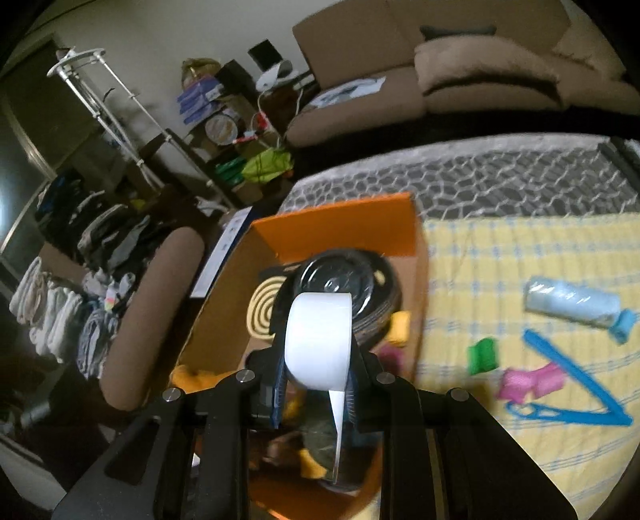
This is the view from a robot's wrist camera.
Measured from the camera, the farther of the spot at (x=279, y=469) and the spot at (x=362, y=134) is the spot at (x=362, y=134).
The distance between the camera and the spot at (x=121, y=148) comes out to 30.4 inches.
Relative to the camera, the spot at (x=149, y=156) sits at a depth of 35.4 inches.
